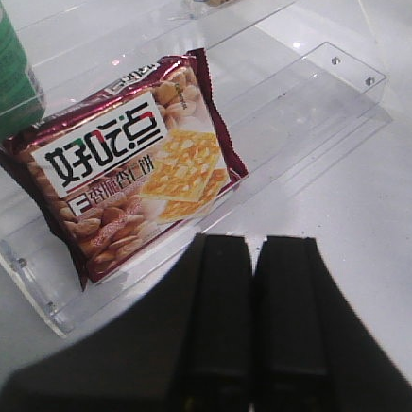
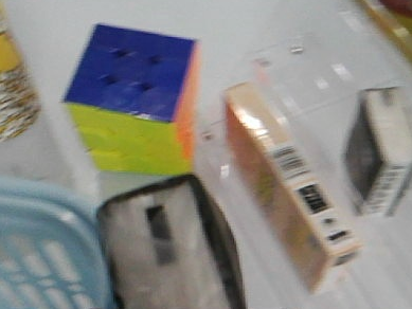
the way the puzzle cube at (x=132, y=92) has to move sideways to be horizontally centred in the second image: right.
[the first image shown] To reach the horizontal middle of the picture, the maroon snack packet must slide right.
